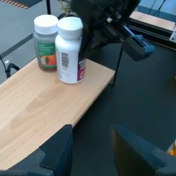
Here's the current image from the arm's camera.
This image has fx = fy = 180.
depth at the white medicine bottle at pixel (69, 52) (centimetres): 35.2
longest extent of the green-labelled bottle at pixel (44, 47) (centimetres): 11.9
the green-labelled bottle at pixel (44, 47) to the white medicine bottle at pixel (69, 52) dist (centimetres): 6.1
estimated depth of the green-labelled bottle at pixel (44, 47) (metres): 0.376
